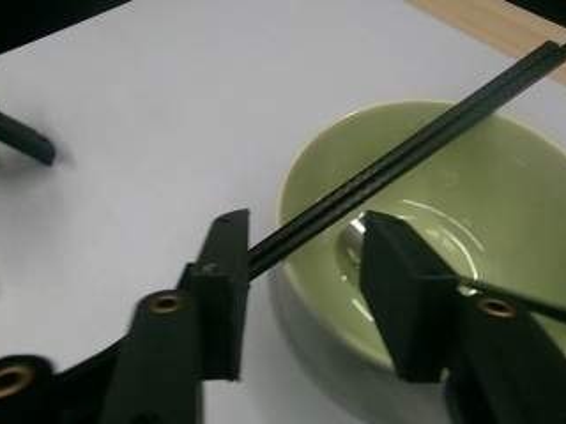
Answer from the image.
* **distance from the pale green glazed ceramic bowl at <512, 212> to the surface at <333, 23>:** 23.7 cm
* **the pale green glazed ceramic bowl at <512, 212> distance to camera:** 18.0 cm
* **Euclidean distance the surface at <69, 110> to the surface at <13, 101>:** 5.8 cm
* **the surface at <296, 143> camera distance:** 26.5 cm
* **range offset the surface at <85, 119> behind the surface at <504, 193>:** 11.3 cm
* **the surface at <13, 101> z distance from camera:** 31.3 cm
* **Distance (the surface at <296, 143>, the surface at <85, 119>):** 16.9 cm
